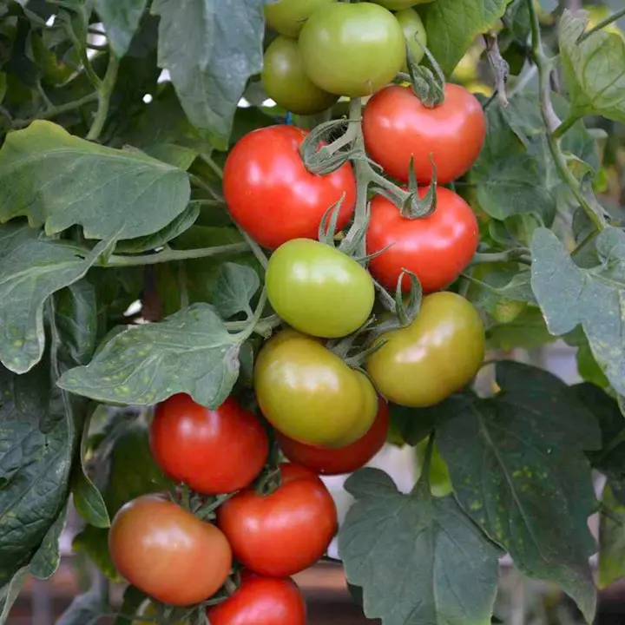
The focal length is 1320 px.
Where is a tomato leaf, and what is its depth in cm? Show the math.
Position in the image: (528, 474)
Edges: (496, 367), (590, 620)
Size in pixels = sqrt((590 - 496)^2 + (620 - 367)^2) = 270 px
True size ≈ 16.3 cm
Depth = focal length * true size / size in pixels = 1320 * 16.3 / 270 = 79.7 cm
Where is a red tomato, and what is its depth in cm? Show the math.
Position in the image: (282, 187)
Edges: (226, 161), (348, 219)
Size in pixels = sqrt((348 - 226)^2 + (219 - 161)^2) = 135 px
True size ≈ 7.1 cm
Depth = focal length * true size / size in pixels = 1320 * 7.1 / 135 = 69.4 cm
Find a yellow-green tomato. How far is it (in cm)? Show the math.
Position in the image: (312, 391)
Edges: (259, 352), (365, 432)
Size in pixels = sqrt((365 - 259)^2 + (432 - 352)^2) = 133 px
True size ≈ 6.9 cm
Depth = focal length * true size / size in pixels = 1320 * 6.9 / 133 = 68.5 cm
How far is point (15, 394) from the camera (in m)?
0.725
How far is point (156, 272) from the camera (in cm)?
82.8
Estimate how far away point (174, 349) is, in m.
0.677
